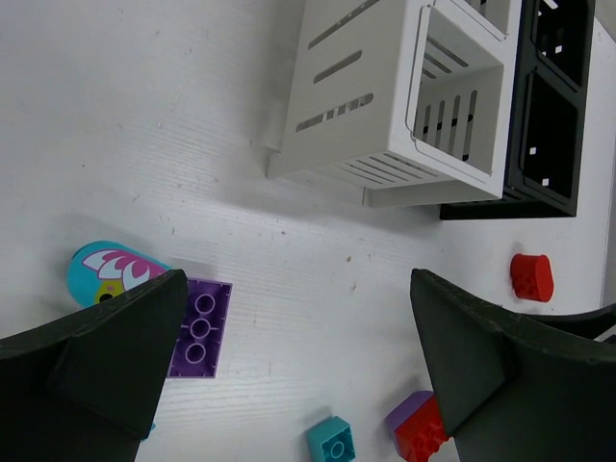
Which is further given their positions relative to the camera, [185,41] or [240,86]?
[240,86]

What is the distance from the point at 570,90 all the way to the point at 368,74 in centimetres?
19.2

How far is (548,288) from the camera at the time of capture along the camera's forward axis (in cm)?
47.4

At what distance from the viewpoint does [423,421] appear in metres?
0.349

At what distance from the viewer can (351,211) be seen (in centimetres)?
33.9

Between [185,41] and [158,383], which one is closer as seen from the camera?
[158,383]

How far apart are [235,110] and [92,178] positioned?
0.109 meters

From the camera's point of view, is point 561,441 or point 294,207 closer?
point 561,441

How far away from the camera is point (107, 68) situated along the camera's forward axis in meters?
0.231

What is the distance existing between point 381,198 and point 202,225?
157 millimetres

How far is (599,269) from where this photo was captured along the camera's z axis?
0.642 meters

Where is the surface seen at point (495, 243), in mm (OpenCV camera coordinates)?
(229, 8, 465)

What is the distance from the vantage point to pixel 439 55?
24.3 cm

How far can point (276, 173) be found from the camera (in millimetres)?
282

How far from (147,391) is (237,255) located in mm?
167

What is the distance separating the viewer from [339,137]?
220 millimetres

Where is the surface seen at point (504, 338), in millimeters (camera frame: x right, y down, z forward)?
(41, 21, 79)
